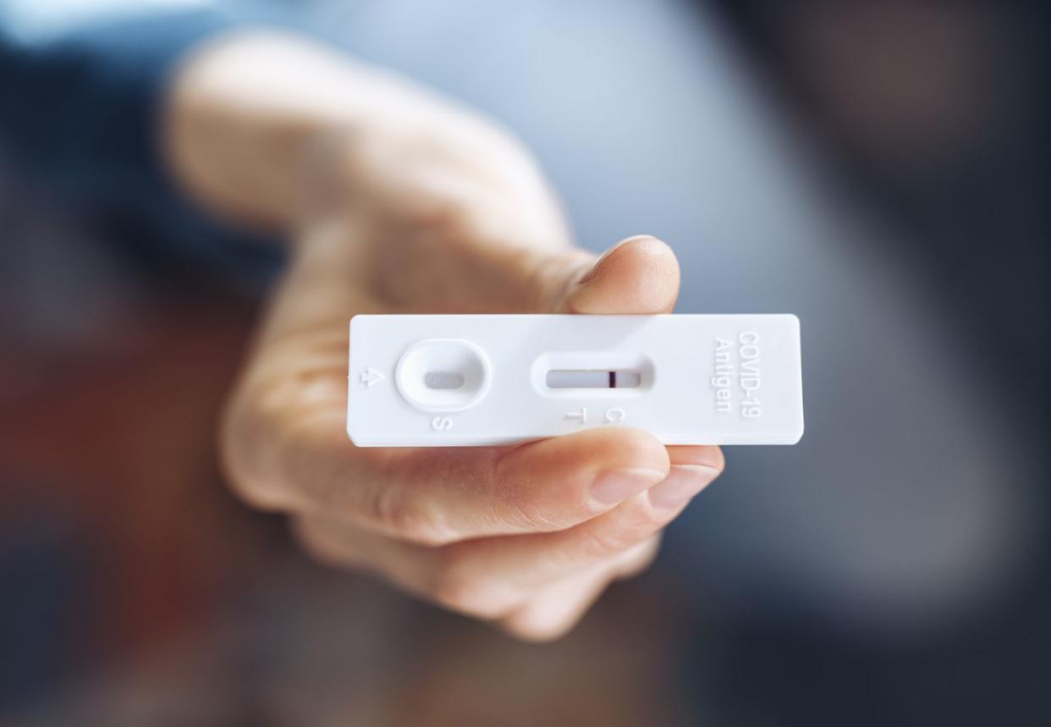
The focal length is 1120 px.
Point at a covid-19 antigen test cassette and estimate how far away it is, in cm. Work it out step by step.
Pixel: (574, 378)
Endpoints: (350, 378), (801, 375)
Size in pixels = √((801 − 350)² + (378 − 375)²) = 451 px
Real size ≈ 7.0 cm
Distance = focal length × real size / size in pixels = 1120 × 7.0 / 451 = 17.4 cm
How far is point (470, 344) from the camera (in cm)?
17.6
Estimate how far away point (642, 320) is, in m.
0.176
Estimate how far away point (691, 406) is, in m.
0.173
